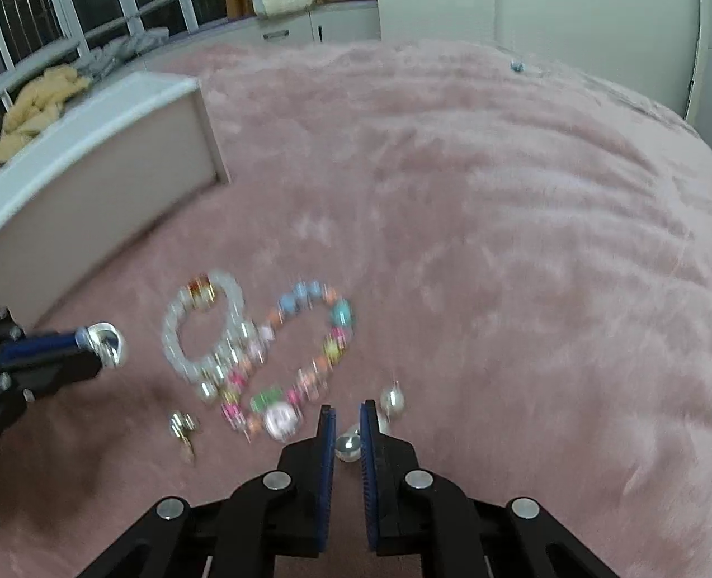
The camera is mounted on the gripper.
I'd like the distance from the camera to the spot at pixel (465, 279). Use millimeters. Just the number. 188
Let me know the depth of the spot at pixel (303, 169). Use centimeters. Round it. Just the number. 27
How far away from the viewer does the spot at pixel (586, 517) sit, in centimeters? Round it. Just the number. 10
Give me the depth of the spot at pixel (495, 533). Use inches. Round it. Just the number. 2
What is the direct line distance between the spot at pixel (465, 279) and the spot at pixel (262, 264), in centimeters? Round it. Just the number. 12
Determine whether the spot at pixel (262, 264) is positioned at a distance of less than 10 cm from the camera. nope
